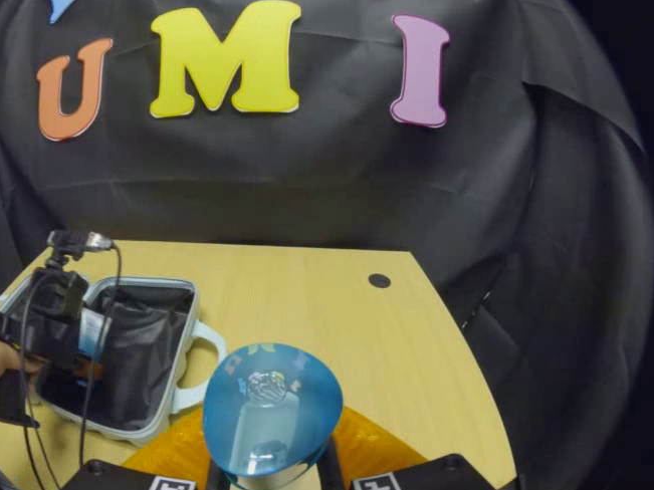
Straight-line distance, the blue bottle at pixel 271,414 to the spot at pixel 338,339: 49.4 cm.
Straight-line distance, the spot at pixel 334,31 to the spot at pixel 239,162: 42.8 cm.
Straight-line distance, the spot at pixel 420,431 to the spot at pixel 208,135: 78.7 cm.
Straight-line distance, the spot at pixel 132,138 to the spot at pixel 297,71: 45.2 cm.
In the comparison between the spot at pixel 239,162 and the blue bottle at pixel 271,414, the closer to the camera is the blue bottle at pixel 271,414.
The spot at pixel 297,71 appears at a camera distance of 61.3 cm.
